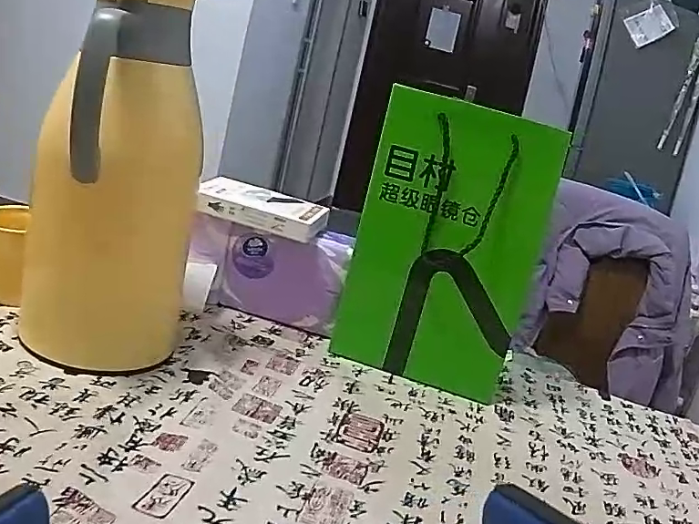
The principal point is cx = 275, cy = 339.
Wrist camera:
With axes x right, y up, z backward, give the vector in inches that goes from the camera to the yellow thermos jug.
[-4.5, 3.5, -19.2]
